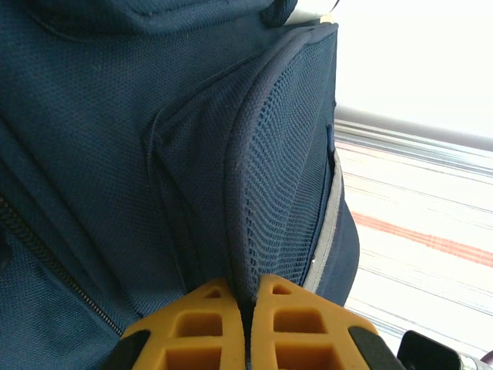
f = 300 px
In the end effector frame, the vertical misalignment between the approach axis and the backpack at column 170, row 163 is 37 mm up.
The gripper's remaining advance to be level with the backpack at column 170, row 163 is 15 mm.
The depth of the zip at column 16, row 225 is 79 mm.
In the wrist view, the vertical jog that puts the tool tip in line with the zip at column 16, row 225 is 27 mm up.
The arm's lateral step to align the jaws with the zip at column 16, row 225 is 61 mm to the left.
